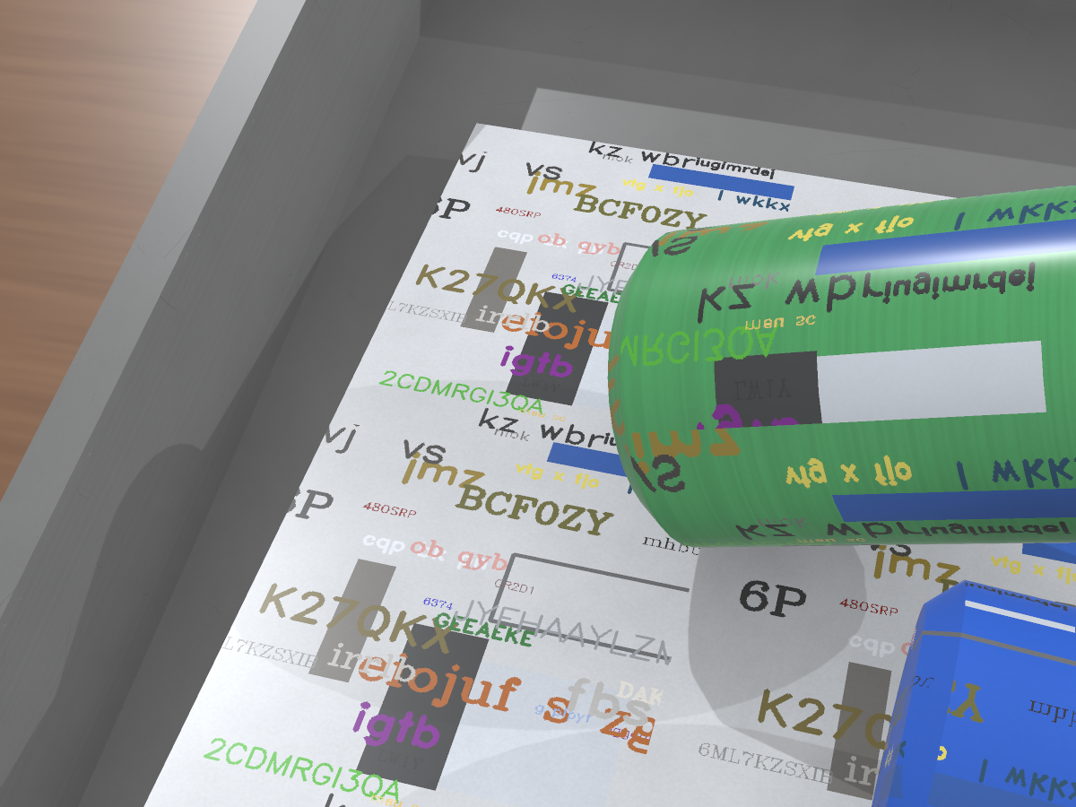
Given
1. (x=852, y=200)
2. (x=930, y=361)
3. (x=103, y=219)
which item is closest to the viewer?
(x=930, y=361)

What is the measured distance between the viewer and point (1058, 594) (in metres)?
0.385

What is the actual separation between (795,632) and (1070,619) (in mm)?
88

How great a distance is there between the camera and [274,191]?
1.525 feet

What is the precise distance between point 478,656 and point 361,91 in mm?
207

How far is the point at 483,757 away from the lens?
357 mm

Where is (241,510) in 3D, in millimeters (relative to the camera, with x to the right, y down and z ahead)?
(-81, 29, 462)

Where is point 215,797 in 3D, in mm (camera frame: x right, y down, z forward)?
(-67, 82, 351)

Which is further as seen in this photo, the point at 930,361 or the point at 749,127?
the point at 749,127

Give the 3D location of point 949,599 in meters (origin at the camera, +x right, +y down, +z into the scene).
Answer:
(0.075, 0.036, 0.306)

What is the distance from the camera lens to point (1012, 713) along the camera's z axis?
28.2 centimetres

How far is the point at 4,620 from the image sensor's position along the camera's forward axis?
1.224 ft

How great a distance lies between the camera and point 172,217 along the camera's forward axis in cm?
42.6

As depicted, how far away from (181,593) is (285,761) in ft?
0.348

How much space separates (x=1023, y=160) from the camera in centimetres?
49.2

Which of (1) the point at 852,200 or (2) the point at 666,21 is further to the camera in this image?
(2) the point at 666,21

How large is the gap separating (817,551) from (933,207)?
0.301 feet

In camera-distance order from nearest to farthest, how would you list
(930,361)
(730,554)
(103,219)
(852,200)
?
(930,361) < (730,554) < (852,200) < (103,219)

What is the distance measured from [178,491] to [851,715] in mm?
186

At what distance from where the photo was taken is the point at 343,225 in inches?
20.09

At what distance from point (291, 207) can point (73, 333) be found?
0.083 meters

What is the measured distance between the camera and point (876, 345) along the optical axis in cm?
32.7
